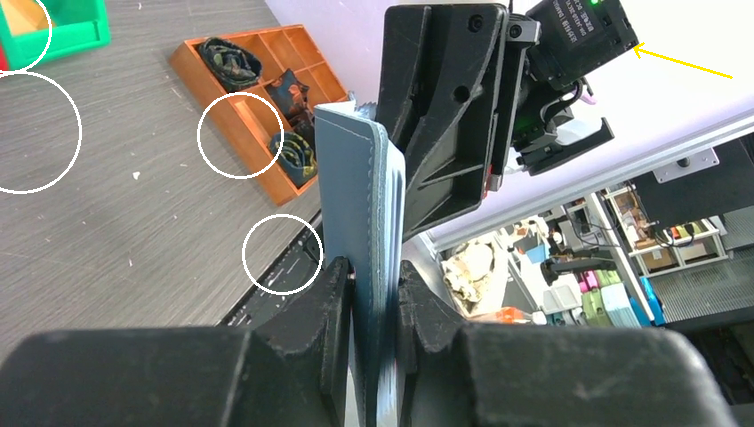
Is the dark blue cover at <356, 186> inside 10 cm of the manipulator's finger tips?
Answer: yes
